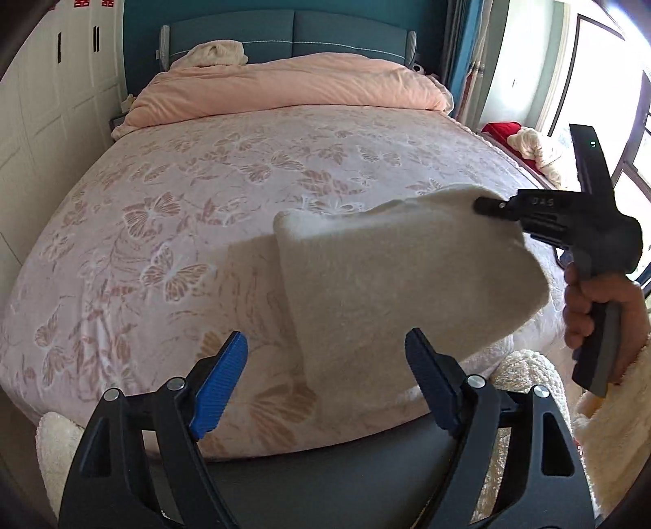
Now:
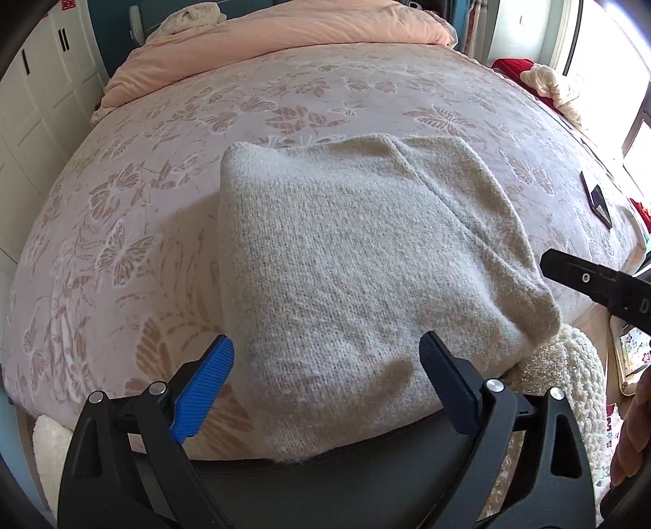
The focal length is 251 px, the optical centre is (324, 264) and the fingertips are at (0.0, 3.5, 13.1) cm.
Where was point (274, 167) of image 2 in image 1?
[321, 230]
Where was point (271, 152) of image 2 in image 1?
[315, 217]
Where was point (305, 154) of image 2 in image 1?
[341, 218]
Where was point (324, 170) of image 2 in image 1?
[358, 229]
